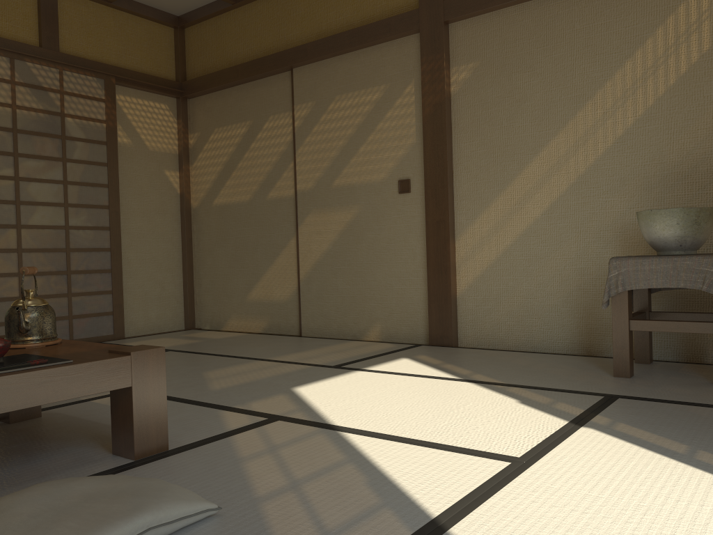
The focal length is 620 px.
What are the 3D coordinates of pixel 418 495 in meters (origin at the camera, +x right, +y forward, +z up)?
(0.16, 1.62, -0.60)

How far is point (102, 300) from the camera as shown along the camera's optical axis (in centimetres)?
519

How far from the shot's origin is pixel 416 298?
449cm

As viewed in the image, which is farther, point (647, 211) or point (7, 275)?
point (7, 275)

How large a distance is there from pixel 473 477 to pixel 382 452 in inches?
13.8

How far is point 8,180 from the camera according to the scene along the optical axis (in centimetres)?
460

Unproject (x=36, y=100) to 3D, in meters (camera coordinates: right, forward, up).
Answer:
(-2.48, 4.78, 1.29)

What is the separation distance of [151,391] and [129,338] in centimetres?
349

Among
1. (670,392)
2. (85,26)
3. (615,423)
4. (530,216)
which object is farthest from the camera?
(85,26)

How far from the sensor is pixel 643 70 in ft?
11.6

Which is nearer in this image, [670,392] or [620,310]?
[670,392]

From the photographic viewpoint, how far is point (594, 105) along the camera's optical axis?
12.1ft

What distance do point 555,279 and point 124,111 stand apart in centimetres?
397

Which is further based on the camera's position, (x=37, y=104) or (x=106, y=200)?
(x=106, y=200)

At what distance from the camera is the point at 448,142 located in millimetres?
4227

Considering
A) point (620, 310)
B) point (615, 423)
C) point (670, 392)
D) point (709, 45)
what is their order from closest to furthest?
point (615, 423)
point (670, 392)
point (620, 310)
point (709, 45)

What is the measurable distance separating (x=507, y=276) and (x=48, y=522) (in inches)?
127

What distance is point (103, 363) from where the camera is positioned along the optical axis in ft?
6.23

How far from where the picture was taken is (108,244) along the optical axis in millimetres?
5247

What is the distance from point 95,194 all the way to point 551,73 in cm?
369

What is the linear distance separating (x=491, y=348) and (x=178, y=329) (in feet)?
10.4

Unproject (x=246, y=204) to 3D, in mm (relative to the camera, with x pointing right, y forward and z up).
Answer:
(-994, 5563, 568)

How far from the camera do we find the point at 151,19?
18.7 feet
